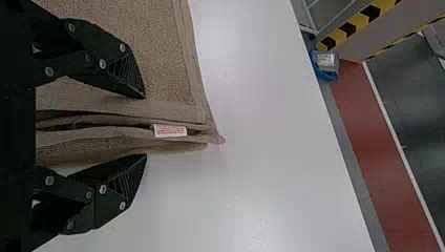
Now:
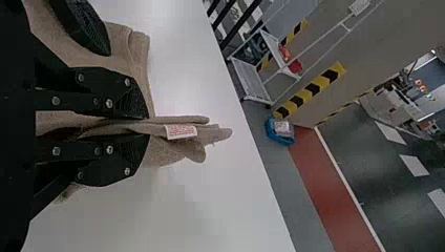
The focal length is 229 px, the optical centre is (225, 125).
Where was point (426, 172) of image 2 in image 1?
out of view
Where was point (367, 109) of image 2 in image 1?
[432, 43]
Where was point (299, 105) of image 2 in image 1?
[350, 34]
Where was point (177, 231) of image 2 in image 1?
[220, 146]
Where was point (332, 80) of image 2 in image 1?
[398, 0]
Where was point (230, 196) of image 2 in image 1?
[279, 115]
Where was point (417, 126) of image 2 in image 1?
out of view
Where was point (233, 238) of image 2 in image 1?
[282, 160]
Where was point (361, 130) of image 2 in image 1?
[419, 68]
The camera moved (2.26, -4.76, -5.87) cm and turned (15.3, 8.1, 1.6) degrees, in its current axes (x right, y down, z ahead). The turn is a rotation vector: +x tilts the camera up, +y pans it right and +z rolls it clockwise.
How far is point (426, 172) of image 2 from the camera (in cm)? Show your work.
Match in image 1: out of view, so can't triangulate
Estimated depth ≈ 627.6 cm
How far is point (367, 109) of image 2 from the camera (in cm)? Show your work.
Match in image 1: (432, 43)
Lens distortion: small
Without the rotation = (432, 43) rotated by (-15.3, -8.1, -1.6) degrees = (369, 108)
Shift in x = 369 - 367 = 2 px, too small to triangulate
Estimated depth ≈ 582.6 cm
